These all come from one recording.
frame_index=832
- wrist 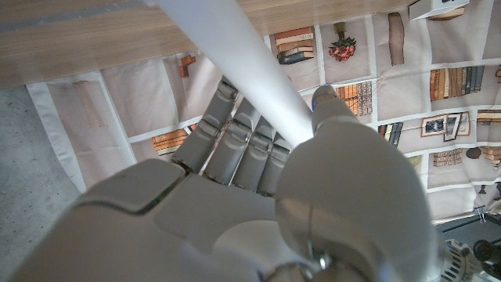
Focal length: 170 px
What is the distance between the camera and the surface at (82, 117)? 53.8 cm.
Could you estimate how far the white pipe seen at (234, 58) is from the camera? 8.7 cm.
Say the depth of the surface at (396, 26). 59.3 cm.
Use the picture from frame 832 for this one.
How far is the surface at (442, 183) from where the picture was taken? 72.8 cm.
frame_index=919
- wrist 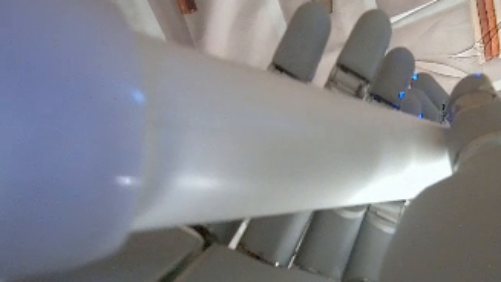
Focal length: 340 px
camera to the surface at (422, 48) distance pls 55.6 cm.
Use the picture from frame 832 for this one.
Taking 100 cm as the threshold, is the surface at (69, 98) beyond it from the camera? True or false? False.
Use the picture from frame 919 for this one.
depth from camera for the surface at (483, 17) 53.4 cm.
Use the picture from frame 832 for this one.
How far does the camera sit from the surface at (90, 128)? 54.9 cm.
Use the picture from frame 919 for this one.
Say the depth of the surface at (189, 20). 60.0 cm.
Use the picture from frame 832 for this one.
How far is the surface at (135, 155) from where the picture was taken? 58.9 cm.
